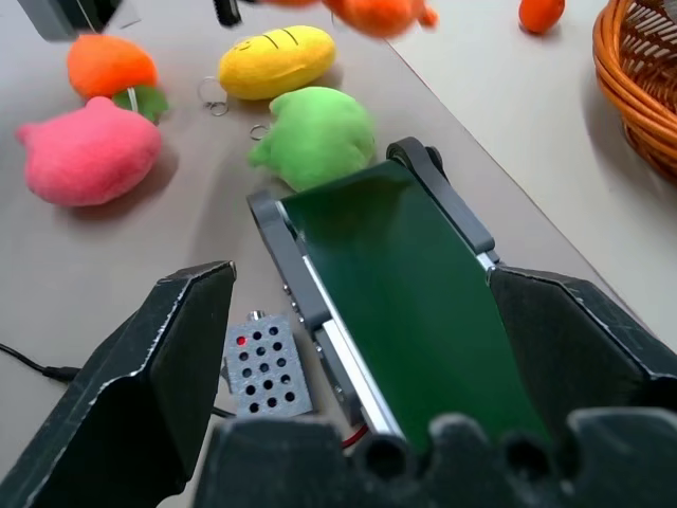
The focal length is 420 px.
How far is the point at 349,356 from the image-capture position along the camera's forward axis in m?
0.20

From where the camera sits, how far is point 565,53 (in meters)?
0.42

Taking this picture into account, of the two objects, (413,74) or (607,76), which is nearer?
(607,76)

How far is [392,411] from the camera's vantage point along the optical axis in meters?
0.18

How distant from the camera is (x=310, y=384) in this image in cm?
24.4

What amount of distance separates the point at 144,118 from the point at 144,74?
6.6 centimetres

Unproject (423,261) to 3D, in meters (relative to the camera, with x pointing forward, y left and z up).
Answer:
(0.224, -0.049, -0.005)

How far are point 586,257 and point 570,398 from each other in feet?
0.86

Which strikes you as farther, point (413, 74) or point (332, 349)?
point (413, 74)

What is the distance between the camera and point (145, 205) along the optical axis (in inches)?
12.49

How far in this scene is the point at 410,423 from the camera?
0.587 ft

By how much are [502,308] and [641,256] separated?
26.6 centimetres

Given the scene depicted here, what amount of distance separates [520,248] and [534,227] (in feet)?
0.08

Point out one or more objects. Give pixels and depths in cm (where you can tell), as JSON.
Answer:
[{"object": "belt", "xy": [413, 307], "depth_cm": 20.9}, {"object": "toy", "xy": [371, 14]}]

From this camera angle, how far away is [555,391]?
7.5cm

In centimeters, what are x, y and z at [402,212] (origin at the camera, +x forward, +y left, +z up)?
(24.3, -4.1, 2.4)

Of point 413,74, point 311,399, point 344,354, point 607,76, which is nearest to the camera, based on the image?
point 344,354

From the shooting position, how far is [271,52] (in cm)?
34.3
